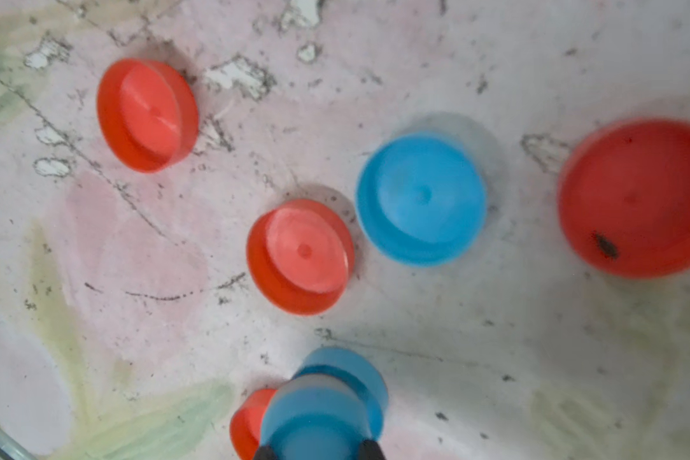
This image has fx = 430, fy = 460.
A person facing toward the camera: which side of the blue plastic stamp is the larger red cap near (650, 197) on for them, right or left?
a. left
b. right
Answer: a
Suppose another picture is butted against this photo's left edge. Is the larger red cap near (650, 197) nearer that shared border than the opposite edge?
a. no
b. yes
Answer: a
